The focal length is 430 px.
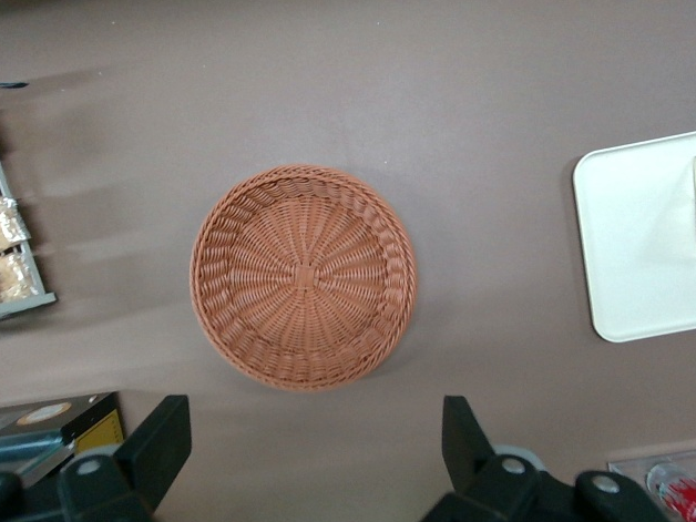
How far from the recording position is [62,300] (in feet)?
2.043

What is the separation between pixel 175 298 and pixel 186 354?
0.270 ft

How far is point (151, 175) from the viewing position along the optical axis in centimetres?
60.2

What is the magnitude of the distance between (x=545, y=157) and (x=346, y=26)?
1.054 ft

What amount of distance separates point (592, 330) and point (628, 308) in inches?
2.25

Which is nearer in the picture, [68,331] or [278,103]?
[278,103]

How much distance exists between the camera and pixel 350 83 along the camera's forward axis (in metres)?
0.580

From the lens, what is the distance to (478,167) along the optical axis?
0.583 m

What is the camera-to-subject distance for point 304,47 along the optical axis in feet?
1.898

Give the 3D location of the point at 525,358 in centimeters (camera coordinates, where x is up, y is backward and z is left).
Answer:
(-13.8, -60.3, -25.2)

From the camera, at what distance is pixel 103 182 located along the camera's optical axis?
1.986 feet

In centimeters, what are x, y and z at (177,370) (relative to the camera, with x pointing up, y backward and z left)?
(-16.0, -62.4, 24.8)

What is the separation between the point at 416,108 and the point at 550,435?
499 millimetres

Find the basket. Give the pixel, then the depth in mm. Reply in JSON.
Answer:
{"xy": [303, 276], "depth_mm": 592}

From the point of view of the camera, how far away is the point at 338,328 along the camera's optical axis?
0.596 metres

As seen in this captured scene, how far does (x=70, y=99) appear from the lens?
23.52 inches

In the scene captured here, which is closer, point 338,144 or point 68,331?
point 338,144

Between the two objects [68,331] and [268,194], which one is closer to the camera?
[268,194]
